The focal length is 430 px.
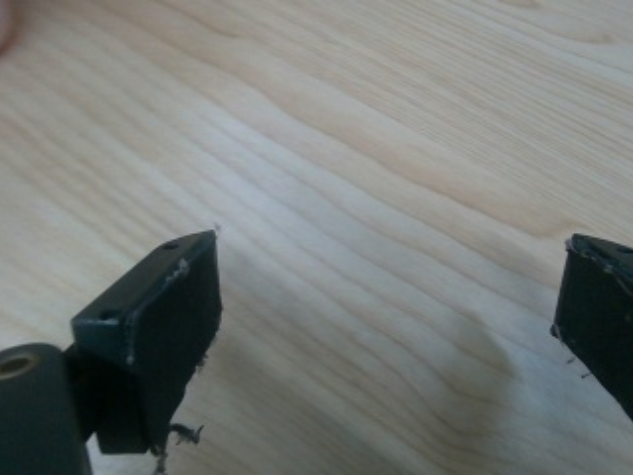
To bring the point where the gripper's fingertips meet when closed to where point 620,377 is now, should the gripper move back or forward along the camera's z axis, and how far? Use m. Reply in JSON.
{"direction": "back", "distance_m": 0.039}

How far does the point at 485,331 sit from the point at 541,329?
0.02m

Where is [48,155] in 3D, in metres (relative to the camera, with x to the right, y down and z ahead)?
(-0.078, -0.024, 0.131)

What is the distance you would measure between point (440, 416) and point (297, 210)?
0.218 feet

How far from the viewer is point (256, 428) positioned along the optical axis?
0.326ft

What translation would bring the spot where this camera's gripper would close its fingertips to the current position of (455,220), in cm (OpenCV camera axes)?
(2.6, -1.1, 1.5)

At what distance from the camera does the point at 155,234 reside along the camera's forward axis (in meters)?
0.12

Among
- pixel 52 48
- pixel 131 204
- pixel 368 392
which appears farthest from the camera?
pixel 52 48

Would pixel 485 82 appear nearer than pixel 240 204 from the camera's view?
No

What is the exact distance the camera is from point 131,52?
0.15 metres

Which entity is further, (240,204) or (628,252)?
(240,204)

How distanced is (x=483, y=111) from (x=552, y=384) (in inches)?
3.64

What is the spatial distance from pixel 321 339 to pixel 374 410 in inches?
0.84

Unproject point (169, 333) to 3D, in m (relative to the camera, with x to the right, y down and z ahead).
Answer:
(-0.024, 0.016, 0.074)

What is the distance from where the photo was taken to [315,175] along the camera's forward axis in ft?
0.43

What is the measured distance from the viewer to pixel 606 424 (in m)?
0.10

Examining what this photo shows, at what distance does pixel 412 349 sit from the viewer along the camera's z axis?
10.9cm

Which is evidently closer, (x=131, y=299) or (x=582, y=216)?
(x=131, y=299)

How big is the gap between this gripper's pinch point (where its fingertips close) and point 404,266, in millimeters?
12

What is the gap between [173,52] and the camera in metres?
0.15

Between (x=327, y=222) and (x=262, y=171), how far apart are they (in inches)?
1.03

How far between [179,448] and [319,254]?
0.188ft

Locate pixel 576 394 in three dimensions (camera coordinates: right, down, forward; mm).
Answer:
(67, 40, 105)

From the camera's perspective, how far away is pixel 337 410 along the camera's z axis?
0.10 meters

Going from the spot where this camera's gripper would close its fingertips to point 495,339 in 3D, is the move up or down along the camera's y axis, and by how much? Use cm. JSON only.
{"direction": "down", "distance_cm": 2.1}

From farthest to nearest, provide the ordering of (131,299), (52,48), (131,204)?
(52,48) > (131,204) > (131,299)

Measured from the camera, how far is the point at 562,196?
0.436 feet
